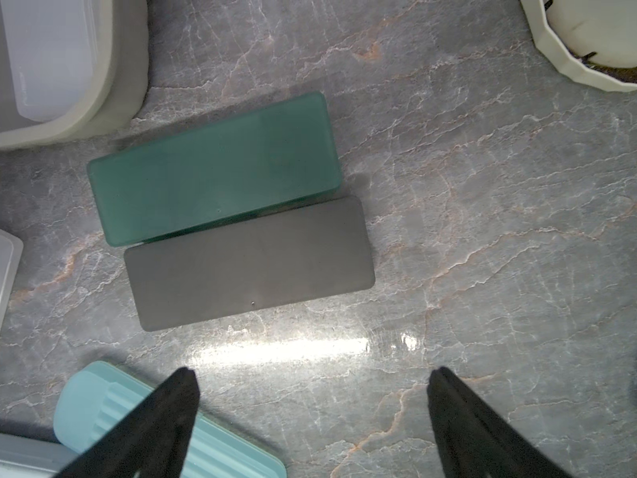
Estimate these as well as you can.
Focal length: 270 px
A string stretched from the spot at pixel (408, 44) to the spot at pixel (251, 365) would measure eleven inches.
The spot at pixel (299, 40) sits eight inches from the camera.
Along the camera's viewing axis, the spot at pixel (586, 352) is nine inches out.
Comparing the spot at pixel (408, 44) and the spot at pixel (251, 365), the more distant object is the spot at pixel (251, 365).
The spot at pixel (355, 39) is at a depth of eight inches.
